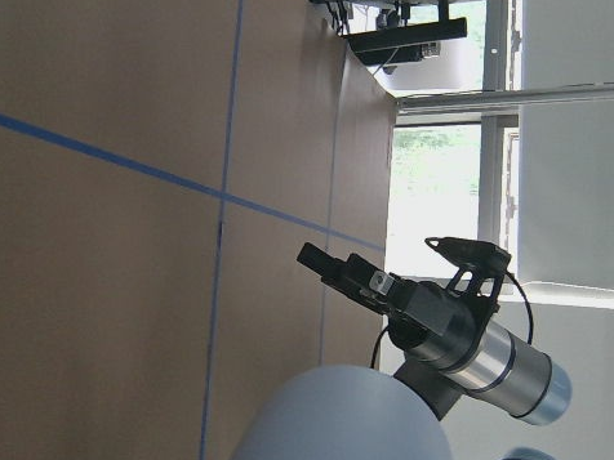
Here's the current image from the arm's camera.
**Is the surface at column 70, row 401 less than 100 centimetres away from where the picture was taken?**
yes

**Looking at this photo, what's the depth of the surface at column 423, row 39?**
129.2 centimetres or so.

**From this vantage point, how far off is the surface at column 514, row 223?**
273.3 centimetres or so.

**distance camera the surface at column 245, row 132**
It's about 90.7 centimetres away.

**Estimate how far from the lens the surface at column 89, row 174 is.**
62.0 centimetres.

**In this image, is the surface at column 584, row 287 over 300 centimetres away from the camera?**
no

